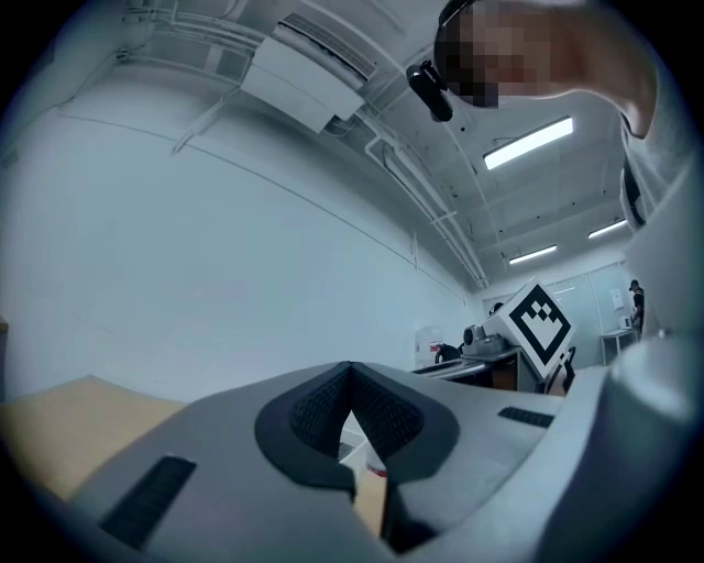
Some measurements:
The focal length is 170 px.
Query: depth from camera for the point at (344, 299)
Give it in meters. A rough figure will do. Digits only.
Result: 1.3
Query: For this image, determine the depth of the point at (375, 148). Give it in meters. A rough figure will do. Digits only.
Result: 1.5
Query: which is nearer, the point at (505, 268) or the point at (448, 316)
Result: point at (448, 316)
